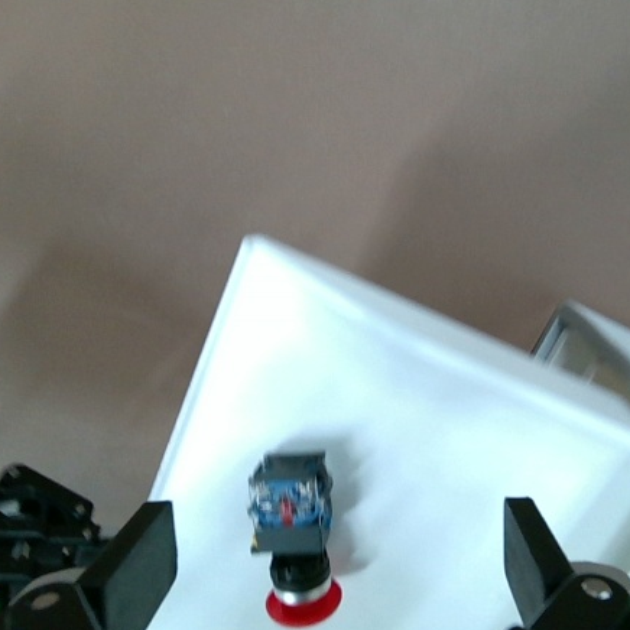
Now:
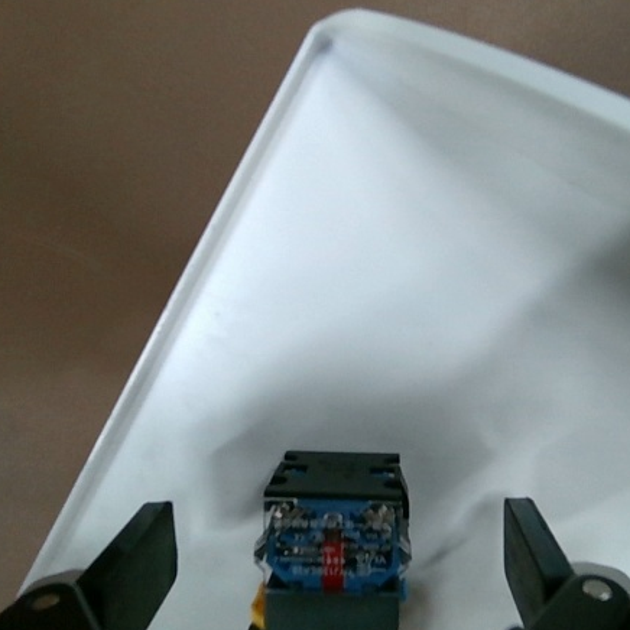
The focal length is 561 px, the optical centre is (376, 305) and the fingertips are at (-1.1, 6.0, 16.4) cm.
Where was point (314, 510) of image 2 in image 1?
[274, 486]
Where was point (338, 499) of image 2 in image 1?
[287, 480]
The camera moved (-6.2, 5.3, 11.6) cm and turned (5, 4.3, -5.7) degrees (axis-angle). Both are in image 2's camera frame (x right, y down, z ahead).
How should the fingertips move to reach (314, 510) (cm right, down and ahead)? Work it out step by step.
Same point in image 1: (274, 486)
Lens distortion: small
Corrected for the turn = (274, 486) rotated by (-5, -4.3, 5.7) degrees = (205, 532)
Disparity in x = 205 - 314 = -109 px
Pixels from centre = 205 - 376 = -171 px
Depth = (focal length * move right - pixels from centre * move ahead) / disparity = (561 * (-6.2) - (-171) * 11.6) / (-109) = (-3478.2 - (-1983.6)) / (-109) = -1494.6 / (-109) = 13.7 cm
Right of the camera = (x - centre x) * depth / focal length = (314 - 376) * 13.7 / 561 = -1.5 cm
Down from the camera = (y - centre y) * depth / focal length = (510 - 305) * 13.7 / 561 = 5.0 cm
From the fingertips = (right, down, depth) - fingertips = (-1.5, 5.0, 13.7) - (-1.1, 6.0, 16.4) = (-0.4, -1.0, -2.7) cm
Between the fingers? maybe
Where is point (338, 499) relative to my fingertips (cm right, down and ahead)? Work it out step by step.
Same point in image 1: (287, 480)
Lens distortion: small
Corrected for the turn = (287, 480) rotated by (-5, -4.3, 5.7) degrees = (219, 526)
Disparity in x = 219 - 338 = -119 px
Pixels from centre = 219 - 376 = -157 px
Depth = (focal length * move right - pixels from centre * move ahead) / disparity = (561 * (-6.2) - (-157) * 11.6) / (-119) = (-3478.2 - (-1821.2)) / (-119) = -1657 / (-119) = 13.9 cm
Right of the camera = (x - centre x) * depth / focal length = (338 - 376) * 13.9 / 561 = -0.9 cm
Down from the camera = (y - centre y) * depth / focal length = (499 - 305) * 13.9 / 561 = 4.8 cm
From the fingertips = (right, down, depth) - fingertips = (-0.9, 4.8, 13.9) - (-1.1, 6.0, 16.4) = (0.2, -1.2, -2.5) cm
Between the fingers? maybe
